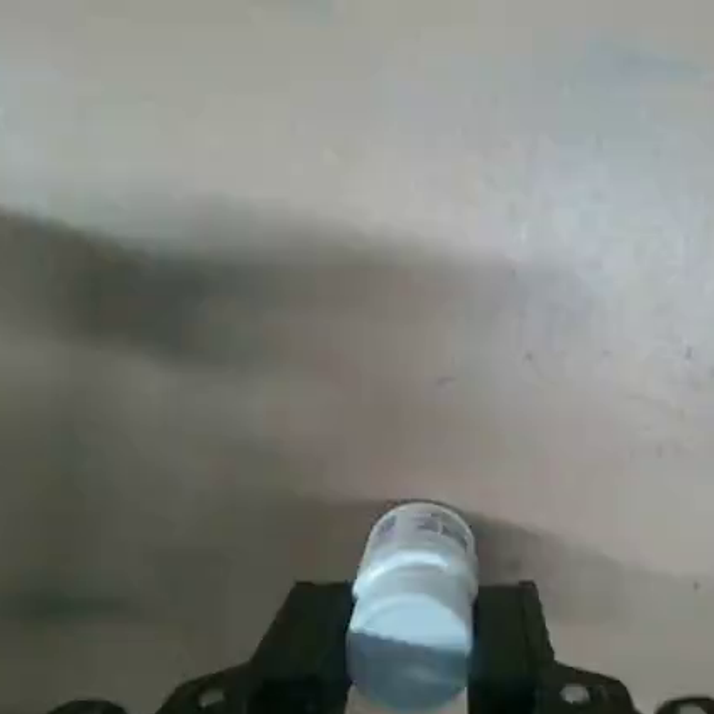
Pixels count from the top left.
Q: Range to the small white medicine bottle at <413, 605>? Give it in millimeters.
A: Looks like 130 mm.
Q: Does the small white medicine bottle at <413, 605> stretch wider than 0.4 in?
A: yep
